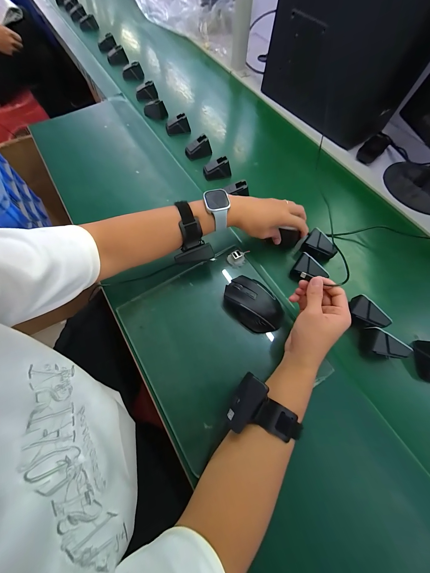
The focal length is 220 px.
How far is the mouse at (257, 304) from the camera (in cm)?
40.5
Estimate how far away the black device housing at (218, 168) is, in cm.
57.0
